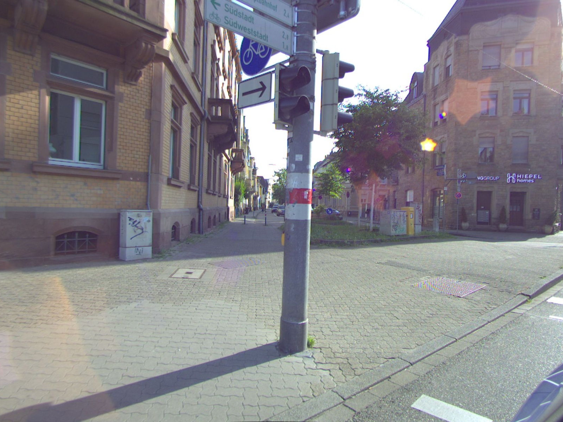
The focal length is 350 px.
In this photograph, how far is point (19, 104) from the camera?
6232 millimetres

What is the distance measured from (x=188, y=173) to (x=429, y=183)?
26055mm

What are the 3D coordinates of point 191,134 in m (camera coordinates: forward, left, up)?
(13.15, 3.43, 2.79)

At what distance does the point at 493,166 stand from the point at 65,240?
96.1 ft

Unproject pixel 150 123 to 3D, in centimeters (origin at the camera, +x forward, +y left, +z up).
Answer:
(810, 309, 198)

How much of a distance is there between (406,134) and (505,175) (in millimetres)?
14768

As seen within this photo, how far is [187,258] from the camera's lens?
7.86 meters

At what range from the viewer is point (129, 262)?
716 centimetres

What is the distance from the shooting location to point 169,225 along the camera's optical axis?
924 cm

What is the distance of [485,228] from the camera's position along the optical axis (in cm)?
2723

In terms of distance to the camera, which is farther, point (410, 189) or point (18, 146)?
point (410, 189)

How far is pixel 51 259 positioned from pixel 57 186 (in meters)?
1.36

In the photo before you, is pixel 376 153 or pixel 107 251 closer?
pixel 107 251

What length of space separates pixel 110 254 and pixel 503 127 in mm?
29420

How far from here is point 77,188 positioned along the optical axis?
7036mm

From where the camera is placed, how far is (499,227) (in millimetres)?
27211

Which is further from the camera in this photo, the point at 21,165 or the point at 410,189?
the point at 410,189

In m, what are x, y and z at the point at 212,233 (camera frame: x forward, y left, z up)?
(14.55, 2.91, -0.90)

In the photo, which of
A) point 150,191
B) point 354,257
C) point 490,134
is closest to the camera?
point 150,191

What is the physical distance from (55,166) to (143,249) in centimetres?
233

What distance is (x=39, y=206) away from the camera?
653 centimetres

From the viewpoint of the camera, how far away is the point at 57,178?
266 inches

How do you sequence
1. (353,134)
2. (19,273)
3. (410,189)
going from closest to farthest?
(19,273), (353,134), (410,189)
